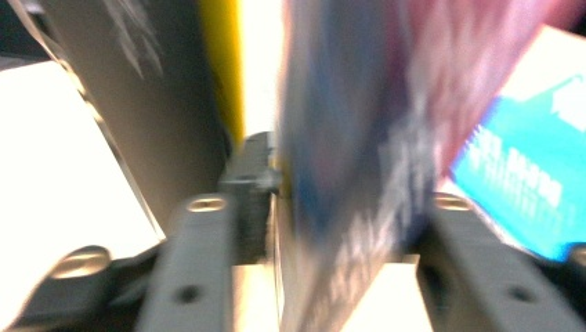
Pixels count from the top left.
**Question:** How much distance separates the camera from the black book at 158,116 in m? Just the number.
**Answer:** 0.099

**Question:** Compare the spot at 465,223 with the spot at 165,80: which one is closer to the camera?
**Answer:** spot at 465,223

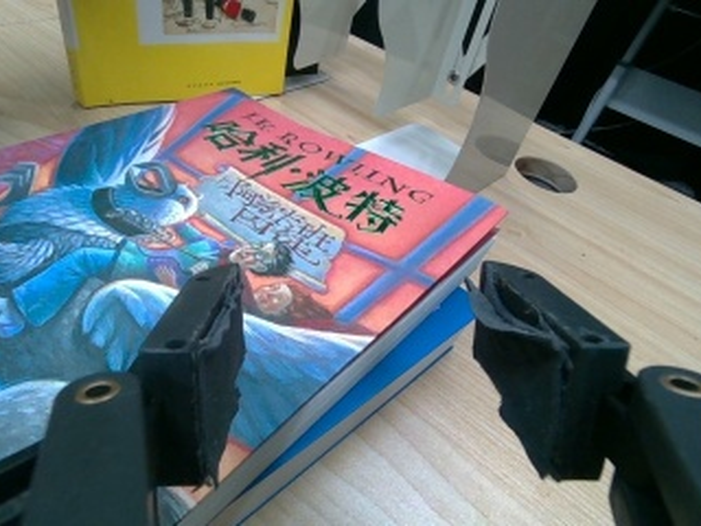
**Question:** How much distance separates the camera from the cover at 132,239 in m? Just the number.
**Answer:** 0.162

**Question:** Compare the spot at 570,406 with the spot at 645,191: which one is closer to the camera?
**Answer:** spot at 570,406

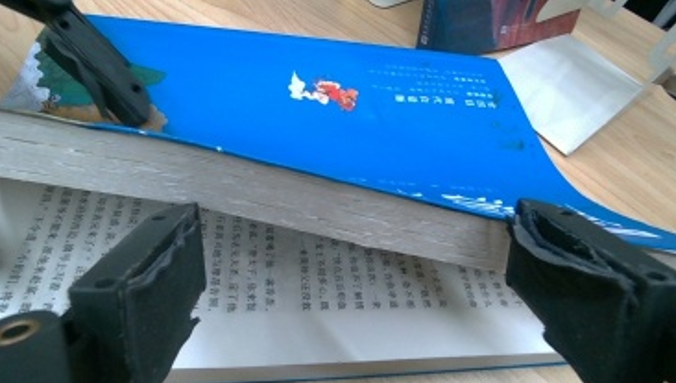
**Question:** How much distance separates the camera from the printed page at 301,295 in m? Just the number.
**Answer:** 0.164

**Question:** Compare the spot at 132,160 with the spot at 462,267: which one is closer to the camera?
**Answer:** spot at 132,160

